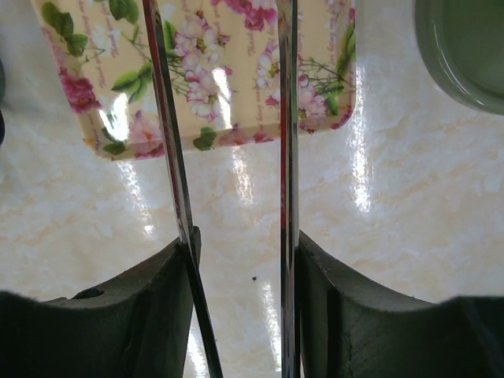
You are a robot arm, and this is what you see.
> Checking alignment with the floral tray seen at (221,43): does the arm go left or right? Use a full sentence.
In this image, the floral tray seen at (221,43) sits on the gripper's left.
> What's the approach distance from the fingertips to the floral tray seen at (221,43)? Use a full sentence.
In the gripper's forward direction, the gap from the tips to the floral tray seen at (221,43) measures 14.5 cm.
